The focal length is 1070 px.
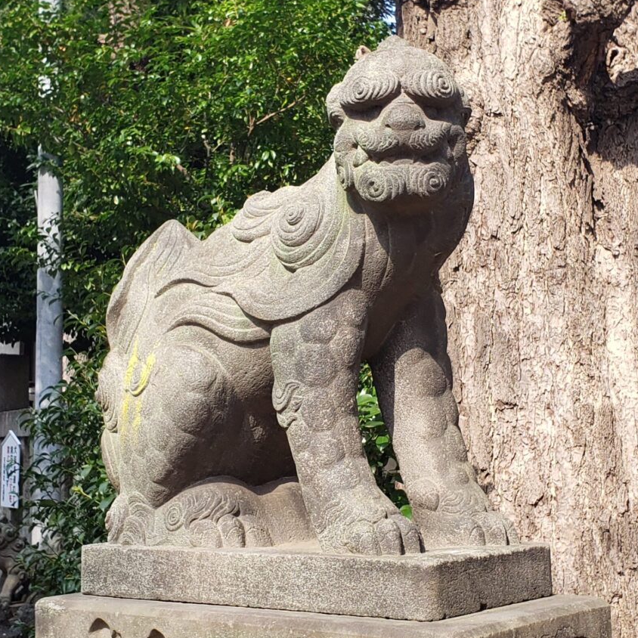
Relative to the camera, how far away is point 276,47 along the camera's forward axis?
6.02 meters

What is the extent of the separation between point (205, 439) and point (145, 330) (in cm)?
41

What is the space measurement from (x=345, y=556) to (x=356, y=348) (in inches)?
20.5

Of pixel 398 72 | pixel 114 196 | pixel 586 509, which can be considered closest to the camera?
pixel 398 72

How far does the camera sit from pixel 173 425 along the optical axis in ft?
9.34

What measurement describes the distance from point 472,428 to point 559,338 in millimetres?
545

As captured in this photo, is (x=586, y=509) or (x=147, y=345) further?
(x=586, y=509)

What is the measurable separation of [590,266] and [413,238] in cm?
235

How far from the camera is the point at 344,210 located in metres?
2.70

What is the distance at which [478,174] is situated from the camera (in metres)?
4.86

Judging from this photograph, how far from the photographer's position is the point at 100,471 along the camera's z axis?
5352 mm

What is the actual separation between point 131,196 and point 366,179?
3.68 meters

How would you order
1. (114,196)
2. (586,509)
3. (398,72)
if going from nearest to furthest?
(398,72), (586,509), (114,196)

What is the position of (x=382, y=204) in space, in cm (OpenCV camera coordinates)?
(15, -28, 260)

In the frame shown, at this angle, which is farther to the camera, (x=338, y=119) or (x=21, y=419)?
(x=21, y=419)

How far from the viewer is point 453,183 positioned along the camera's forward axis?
265 centimetres

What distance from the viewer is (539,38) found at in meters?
4.82

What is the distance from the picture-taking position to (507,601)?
8.66 feet

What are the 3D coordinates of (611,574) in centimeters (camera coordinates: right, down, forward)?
(123, 107, 455)

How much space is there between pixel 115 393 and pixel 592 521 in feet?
7.66

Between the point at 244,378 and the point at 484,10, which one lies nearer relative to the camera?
the point at 244,378

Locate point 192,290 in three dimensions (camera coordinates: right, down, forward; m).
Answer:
(-0.35, -0.08, 2.99)

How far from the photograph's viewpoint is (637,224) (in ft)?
16.2
